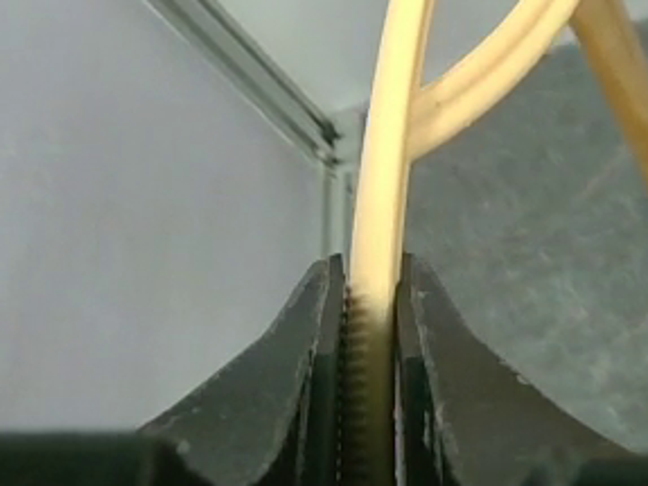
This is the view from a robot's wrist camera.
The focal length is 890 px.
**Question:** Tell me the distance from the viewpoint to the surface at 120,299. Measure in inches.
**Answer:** 23.7 inches

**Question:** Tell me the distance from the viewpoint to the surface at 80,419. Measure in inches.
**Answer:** 21.8 inches

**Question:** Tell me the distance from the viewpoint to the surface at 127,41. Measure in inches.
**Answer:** 26.1 inches

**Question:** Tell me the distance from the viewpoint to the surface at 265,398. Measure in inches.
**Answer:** 3.5 inches

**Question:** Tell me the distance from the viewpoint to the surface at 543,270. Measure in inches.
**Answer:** 26.2 inches

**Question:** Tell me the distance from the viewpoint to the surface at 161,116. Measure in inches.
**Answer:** 26.8 inches

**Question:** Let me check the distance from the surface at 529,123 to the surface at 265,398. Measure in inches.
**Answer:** 26.7 inches

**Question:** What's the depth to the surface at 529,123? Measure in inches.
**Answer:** 28.8 inches

